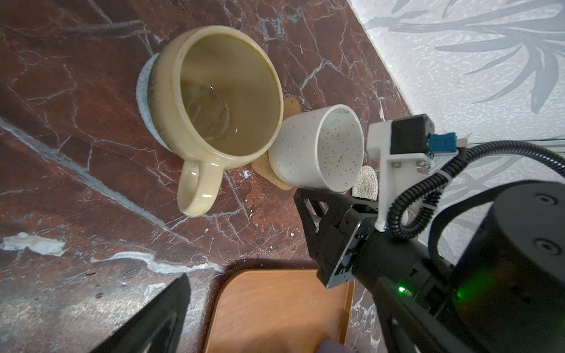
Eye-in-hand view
### What gripper opening do I need for the beige-yellow mug near (214,91)?
99 mm

### In the actual world, the speckled mug near (330,148) is how far from the beige-yellow mug near (214,91)?
159 mm

### what depth is the beige-yellow mug near (214,91) at
210 mm

